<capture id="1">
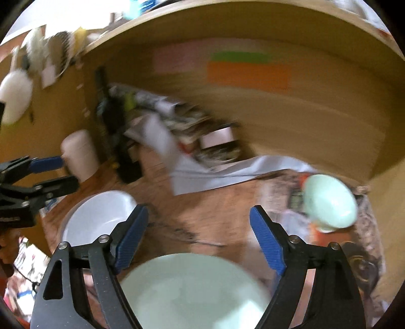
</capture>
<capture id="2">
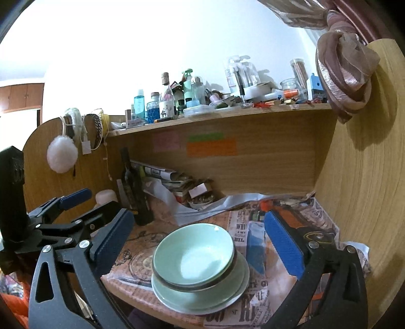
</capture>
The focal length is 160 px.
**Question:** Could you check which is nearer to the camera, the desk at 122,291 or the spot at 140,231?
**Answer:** the desk at 122,291

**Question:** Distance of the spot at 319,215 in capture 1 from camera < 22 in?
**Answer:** yep

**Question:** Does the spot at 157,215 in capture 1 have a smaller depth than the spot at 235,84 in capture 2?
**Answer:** yep

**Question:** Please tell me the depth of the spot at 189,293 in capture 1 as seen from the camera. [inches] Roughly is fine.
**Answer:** 6 in

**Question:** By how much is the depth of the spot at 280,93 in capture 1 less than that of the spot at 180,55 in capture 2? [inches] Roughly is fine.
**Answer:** 11 in

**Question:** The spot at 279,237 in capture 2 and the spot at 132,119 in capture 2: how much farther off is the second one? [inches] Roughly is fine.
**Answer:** 17 in

